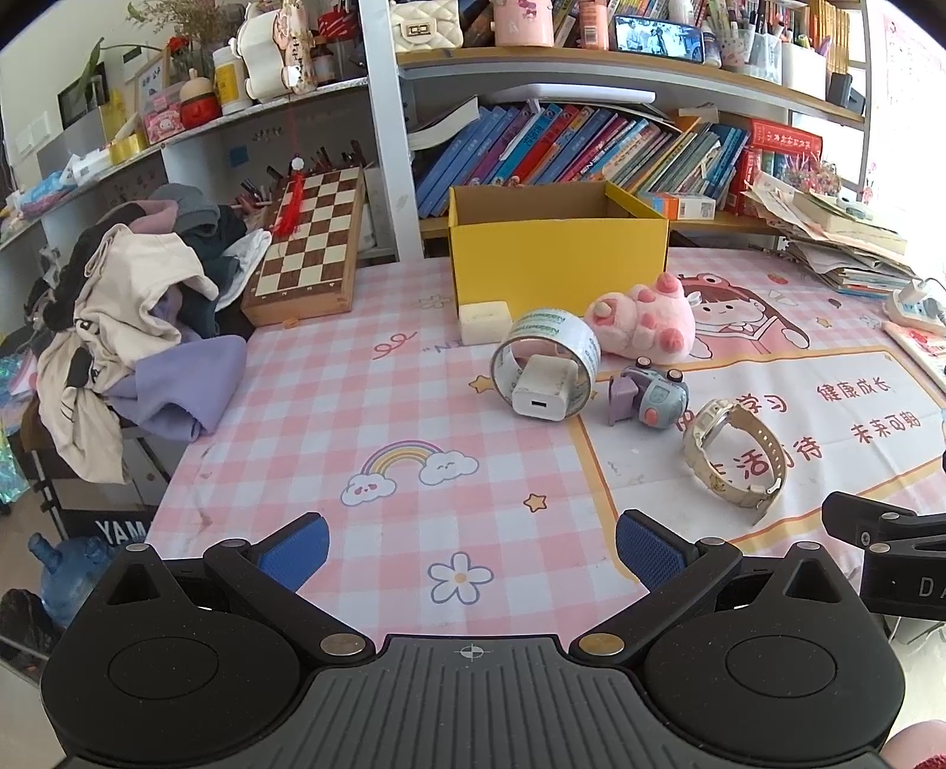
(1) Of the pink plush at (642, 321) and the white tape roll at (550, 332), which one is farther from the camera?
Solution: The pink plush
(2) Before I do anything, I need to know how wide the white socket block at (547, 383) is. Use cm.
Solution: 4.3 cm
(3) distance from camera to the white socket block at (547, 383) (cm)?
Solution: 34.2 cm
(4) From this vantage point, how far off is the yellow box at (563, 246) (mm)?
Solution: 431 mm
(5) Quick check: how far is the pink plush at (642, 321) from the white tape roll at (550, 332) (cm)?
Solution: 11.2 cm
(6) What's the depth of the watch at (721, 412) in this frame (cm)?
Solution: 28.6 cm
